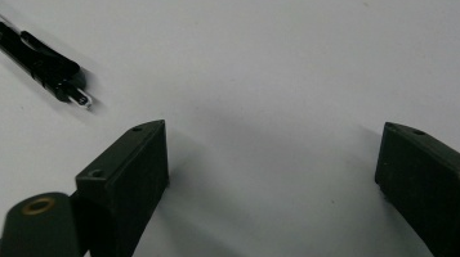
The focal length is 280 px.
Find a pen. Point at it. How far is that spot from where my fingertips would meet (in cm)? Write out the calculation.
Where the fingertips would meet: at (266, 131), depth ~ 11.2 cm
Pen: at (54, 71), depth ~ 11.4 cm
Forward = object depth - fingertip depth = 11.4 - 11.2 = 0.2 cm
Right of the fingertips ~ -8.7 cm
Down from the fingertips ~ -2.5 cm
Distance = sqrt(forward**2 + right**2 + down**2) = sqrt(0.2**2 + (-8.7)**2 + (-2.5)**2) = 9.1 cm
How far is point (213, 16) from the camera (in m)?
0.144
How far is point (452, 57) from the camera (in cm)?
13.0
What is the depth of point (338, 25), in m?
0.141
